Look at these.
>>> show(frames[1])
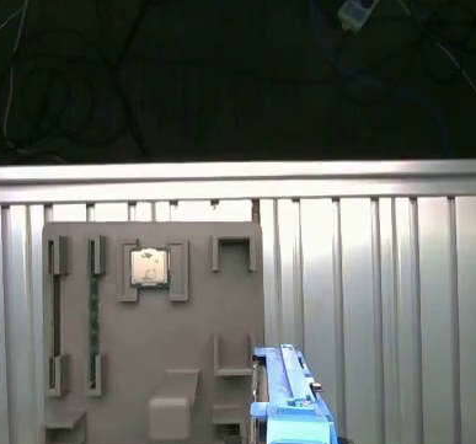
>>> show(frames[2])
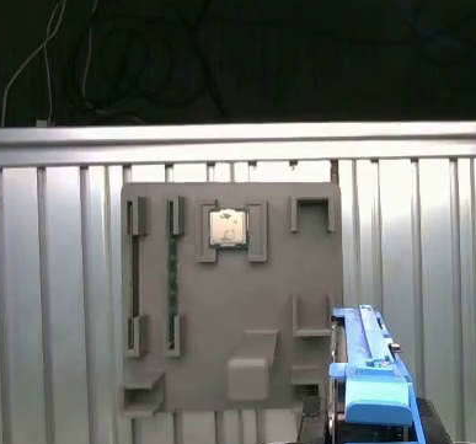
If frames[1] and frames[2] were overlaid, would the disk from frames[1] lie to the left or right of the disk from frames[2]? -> left
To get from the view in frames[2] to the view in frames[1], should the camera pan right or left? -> right
